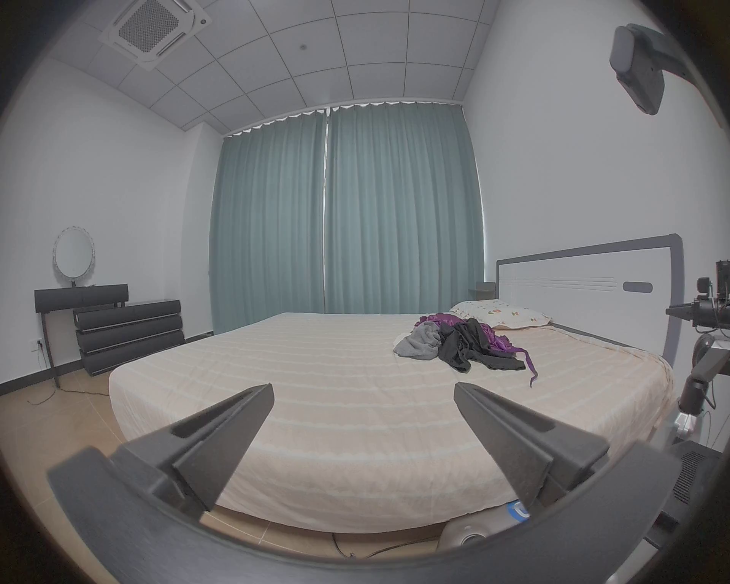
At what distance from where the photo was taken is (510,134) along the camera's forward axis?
42.19 inches

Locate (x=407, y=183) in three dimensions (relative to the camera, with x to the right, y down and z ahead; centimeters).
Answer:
(45.2, -114.5, 188.6)

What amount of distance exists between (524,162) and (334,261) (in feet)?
6.188

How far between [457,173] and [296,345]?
88.44 inches

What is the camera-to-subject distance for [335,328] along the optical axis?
3.909ft

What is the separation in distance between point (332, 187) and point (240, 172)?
1342mm

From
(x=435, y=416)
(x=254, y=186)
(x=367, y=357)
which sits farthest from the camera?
(x=254, y=186)

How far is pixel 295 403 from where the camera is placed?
424mm

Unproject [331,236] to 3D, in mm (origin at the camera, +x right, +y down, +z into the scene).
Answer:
(-340, -582, 2003)

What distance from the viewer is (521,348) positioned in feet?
2.094

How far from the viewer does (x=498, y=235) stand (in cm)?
155.1

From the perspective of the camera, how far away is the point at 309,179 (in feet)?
6.516

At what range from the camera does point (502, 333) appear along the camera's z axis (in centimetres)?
89.9

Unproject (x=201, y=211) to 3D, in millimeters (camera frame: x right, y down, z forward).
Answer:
(-2090, -1035, 1975)

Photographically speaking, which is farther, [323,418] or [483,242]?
[483,242]

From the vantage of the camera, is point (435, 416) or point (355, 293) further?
point (355, 293)

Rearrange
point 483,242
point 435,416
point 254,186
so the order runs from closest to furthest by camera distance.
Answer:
point 435,416, point 483,242, point 254,186

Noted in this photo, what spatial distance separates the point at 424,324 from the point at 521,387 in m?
0.423

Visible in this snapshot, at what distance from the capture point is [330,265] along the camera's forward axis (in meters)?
2.026

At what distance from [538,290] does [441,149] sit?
1.778 m

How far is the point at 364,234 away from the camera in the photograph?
1.967 meters

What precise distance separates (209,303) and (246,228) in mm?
1116

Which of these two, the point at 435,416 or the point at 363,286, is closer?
the point at 435,416
